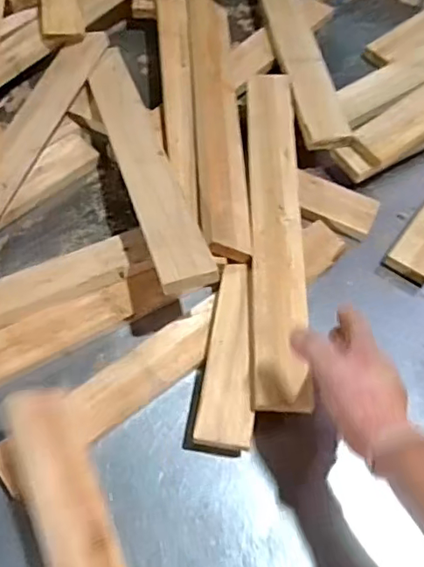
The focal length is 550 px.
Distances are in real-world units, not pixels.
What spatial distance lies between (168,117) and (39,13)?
0.287 metres

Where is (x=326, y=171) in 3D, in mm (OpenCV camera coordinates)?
(166, -162, 814)

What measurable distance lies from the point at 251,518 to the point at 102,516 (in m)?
0.160

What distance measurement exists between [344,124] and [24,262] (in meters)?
0.475

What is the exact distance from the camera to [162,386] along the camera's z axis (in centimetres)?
61.5

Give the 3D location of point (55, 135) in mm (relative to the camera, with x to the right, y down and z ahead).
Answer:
(-224, -210, 802)

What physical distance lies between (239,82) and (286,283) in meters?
0.356

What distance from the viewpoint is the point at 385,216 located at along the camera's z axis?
0.764 metres

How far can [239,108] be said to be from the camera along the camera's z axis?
32.04 inches

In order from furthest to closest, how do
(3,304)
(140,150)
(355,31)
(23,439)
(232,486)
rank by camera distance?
(355,31), (140,150), (3,304), (232,486), (23,439)

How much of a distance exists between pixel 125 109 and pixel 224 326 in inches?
13.97

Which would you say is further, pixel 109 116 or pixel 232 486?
pixel 109 116

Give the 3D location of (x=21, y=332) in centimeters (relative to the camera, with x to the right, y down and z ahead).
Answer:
(-22.2, 5.8, 63.1)

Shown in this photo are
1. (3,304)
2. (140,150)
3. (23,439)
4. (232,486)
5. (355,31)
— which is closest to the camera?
(23,439)

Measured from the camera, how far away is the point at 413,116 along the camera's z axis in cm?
79.1

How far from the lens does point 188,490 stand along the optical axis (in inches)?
22.12

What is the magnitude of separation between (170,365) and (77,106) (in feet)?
1.470

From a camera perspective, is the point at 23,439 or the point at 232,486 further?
the point at 232,486

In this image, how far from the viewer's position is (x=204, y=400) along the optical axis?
1.890ft

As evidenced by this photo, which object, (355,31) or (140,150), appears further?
(355,31)

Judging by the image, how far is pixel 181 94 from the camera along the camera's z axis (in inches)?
30.94

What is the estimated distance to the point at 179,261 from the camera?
57.6 cm

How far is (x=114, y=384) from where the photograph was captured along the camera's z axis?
602 millimetres
